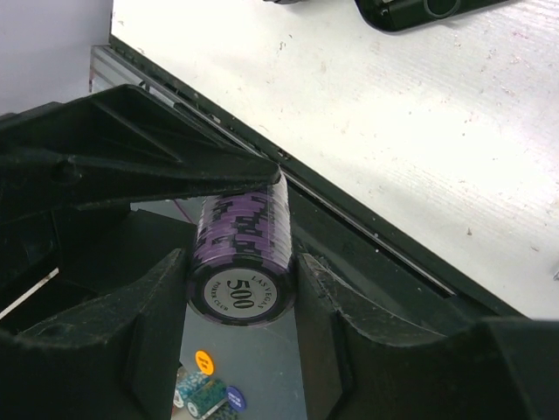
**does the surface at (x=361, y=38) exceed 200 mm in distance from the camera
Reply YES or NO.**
YES

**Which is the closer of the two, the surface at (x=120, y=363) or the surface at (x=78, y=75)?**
The nearer one is the surface at (x=120, y=363).

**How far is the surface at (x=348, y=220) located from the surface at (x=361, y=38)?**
Looks like 191 mm.

